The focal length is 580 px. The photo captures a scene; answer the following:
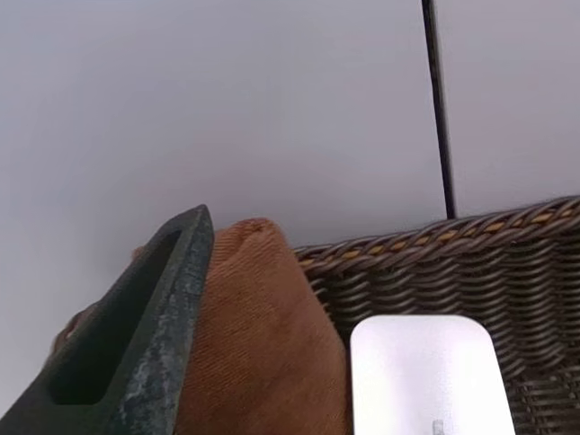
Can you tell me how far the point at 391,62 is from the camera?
0.721ft

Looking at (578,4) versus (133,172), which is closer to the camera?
(578,4)

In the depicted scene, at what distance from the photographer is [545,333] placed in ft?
0.939

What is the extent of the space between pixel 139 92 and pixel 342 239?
112 mm

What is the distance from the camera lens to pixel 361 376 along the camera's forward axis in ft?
0.751

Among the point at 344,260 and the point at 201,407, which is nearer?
the point at 201,407

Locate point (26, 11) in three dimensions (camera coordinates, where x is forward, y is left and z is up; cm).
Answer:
(20.9, 8.8, 6.9)

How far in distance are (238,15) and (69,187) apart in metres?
0.106

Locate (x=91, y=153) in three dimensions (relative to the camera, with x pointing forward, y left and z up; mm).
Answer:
(247, 79, 26)

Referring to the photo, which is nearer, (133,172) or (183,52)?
(183,52)

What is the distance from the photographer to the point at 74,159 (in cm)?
24.9

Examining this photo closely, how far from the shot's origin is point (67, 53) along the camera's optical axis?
0.219 metres

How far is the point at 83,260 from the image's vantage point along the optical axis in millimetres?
285

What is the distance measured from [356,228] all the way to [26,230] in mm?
148

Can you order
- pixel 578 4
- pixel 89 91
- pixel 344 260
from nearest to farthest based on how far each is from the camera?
pixel 578 4, pixel 89 91, pixel 344 260

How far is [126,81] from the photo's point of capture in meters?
0.226

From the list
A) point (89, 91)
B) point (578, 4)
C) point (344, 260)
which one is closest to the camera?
point (578, 4)

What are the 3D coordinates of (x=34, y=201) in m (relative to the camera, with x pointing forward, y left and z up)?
(0.263, 0.108, 0.006)

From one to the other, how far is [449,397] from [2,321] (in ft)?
0.746

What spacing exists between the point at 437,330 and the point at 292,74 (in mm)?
121

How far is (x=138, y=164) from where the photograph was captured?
9.85 inches

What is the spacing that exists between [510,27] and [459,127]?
0.045 m

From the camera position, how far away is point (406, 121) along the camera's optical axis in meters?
0.236
